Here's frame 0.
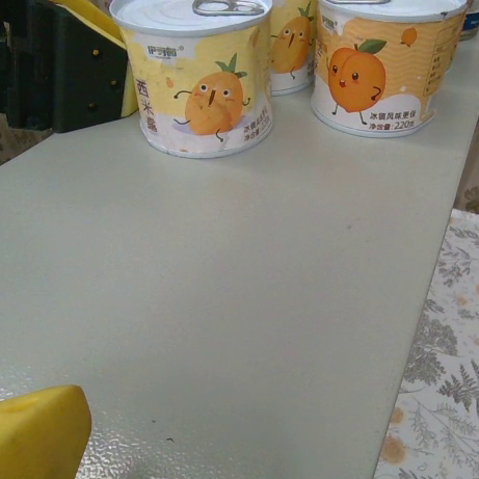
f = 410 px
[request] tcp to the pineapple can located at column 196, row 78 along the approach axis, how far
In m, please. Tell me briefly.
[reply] Still 0.125 m.
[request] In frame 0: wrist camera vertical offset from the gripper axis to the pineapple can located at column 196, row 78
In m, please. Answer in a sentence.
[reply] You need 0.065 m up.
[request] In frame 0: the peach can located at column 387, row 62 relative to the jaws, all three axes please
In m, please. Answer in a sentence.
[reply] The fingertips need to go 0.049 m right, 0.071 m up and 0.144 m forward.
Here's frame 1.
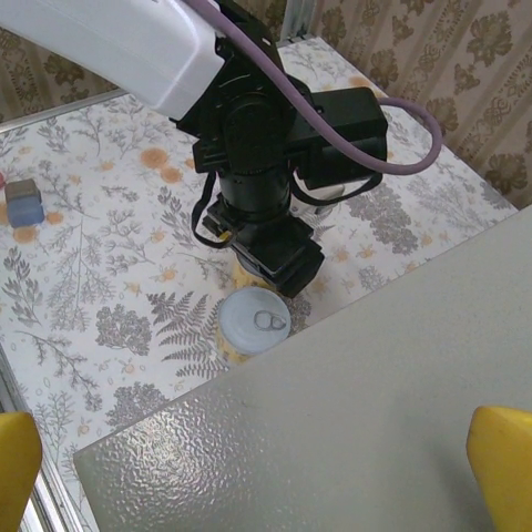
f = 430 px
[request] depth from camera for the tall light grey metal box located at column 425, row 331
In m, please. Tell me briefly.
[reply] 0.129 m, roughly.
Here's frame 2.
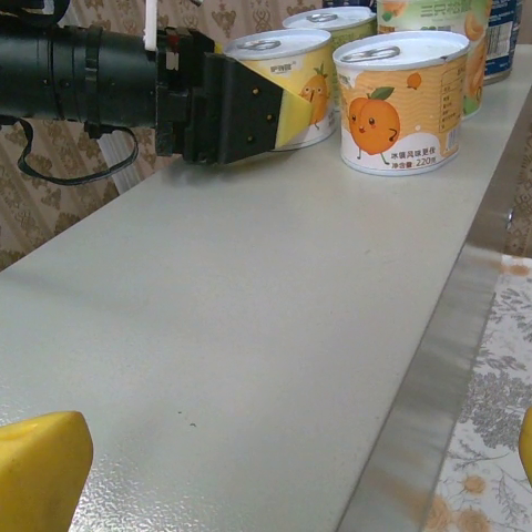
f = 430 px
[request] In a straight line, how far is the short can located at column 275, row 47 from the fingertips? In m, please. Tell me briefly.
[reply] Approximately 0.249 m.
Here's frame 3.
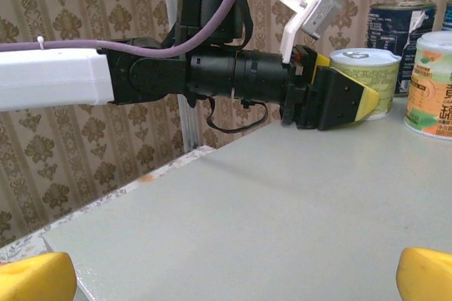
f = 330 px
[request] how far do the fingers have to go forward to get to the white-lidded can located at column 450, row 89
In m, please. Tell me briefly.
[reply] Still 0.206 m.
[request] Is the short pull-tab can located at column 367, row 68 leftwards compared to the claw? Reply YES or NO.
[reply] NO
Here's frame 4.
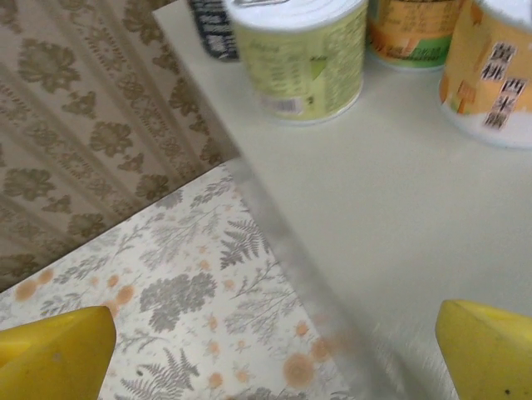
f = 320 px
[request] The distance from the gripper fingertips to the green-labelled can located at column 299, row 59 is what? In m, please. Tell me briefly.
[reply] 0.123 m away.
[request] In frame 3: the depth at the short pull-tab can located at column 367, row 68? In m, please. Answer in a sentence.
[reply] I'd estimate 0.336 m.
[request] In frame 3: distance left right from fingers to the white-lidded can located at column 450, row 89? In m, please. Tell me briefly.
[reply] Maybe 0.193 m right.
